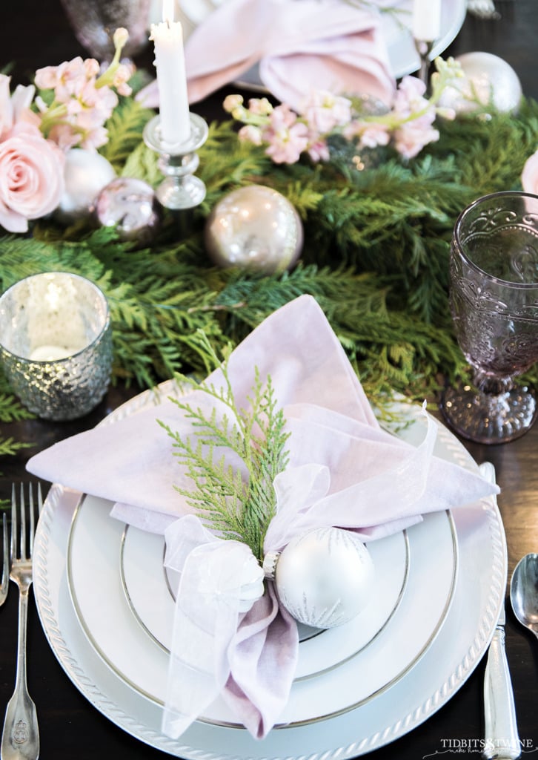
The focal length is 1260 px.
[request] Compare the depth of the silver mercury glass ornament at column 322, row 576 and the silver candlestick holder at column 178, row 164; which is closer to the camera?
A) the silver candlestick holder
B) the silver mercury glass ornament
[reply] B
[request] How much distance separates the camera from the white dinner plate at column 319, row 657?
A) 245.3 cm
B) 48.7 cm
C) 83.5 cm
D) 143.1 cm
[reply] C
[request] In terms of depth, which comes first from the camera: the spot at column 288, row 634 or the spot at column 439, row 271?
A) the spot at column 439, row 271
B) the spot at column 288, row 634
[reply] B
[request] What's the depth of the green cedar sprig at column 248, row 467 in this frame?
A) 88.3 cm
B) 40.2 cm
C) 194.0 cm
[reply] A
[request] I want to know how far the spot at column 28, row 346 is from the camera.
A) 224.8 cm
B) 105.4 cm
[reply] B
